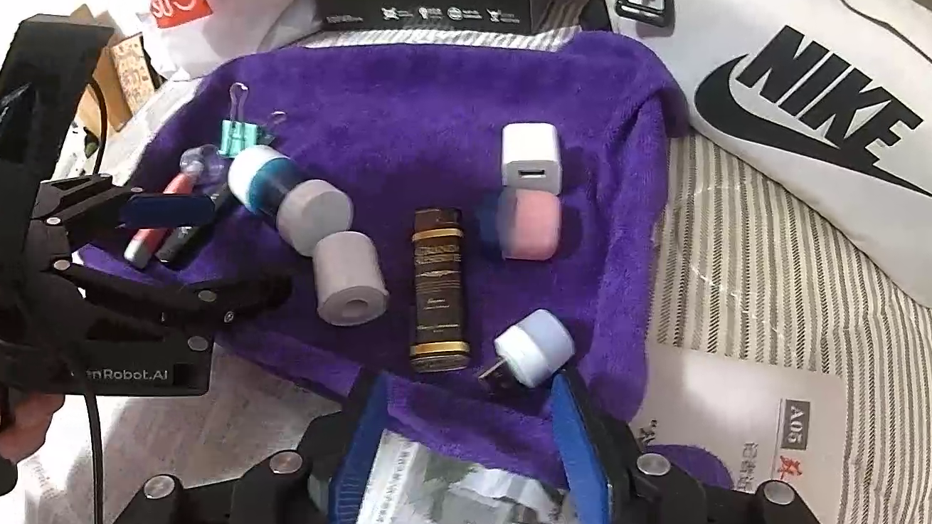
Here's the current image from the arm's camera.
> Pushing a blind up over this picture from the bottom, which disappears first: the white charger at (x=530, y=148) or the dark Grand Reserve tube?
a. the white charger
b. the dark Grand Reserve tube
b
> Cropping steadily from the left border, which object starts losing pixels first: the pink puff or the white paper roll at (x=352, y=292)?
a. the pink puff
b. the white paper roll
b
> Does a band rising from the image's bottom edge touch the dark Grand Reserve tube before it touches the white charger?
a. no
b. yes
b
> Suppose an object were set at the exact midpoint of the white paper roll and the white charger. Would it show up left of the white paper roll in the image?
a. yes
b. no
b
